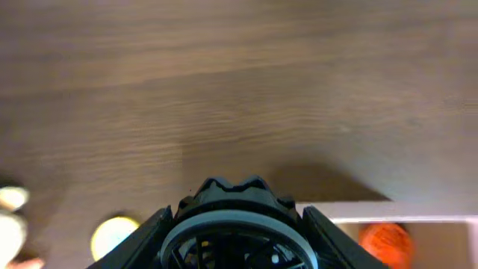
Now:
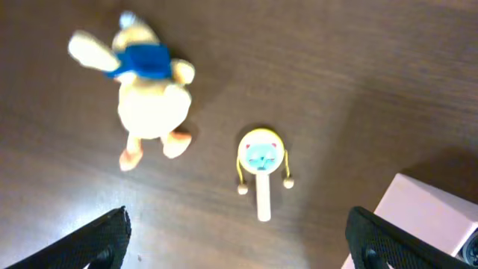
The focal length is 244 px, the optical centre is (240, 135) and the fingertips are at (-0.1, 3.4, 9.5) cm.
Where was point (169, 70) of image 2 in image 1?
out of view
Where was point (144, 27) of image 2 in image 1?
out of view
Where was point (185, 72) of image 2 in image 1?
[12, 198]
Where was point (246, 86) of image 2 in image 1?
[84, 184]
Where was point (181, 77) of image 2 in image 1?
[7, 204]
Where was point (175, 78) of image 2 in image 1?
[1, 206]
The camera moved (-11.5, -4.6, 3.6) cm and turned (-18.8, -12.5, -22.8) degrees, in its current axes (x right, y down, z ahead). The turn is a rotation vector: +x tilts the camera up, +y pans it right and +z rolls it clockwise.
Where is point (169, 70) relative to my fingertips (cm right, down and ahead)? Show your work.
In image 1: out of view, so can't triangulate
Depth by eye ≈ 24.7 cm
Right of the camera = (x - centre x) × depth / focal length = (169 - 240) × 24.7 / 244 = -7.2 cm
Down from the camera = (y - centre y) × depth / focal length = (70 - 135) × 24.7 / 244 = -6.6 cm
From the fingertips = (right, down, depth) - fingertips = (-7.2, -6.6, 24.7) - (-0.1, 3.4, 9.5) = (-7.1, -10.0, 15.2) cm
Between the fingers? no
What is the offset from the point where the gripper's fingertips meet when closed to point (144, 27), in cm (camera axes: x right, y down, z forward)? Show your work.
In image 1: out of view, so can't triangulate
Depth by eye ≈ 24.5 cm
Right of the camera ≈ -9.7 cm
Down from the camera ≈ -11.0 cm
From the fingertips = (right, down, depth) - fingertips = (-9.7, -11.0, 24.5) - (-0.1, 3.4, 9.5) = (-9.6, -14.4, 15.0) cm
Between the fingers? no
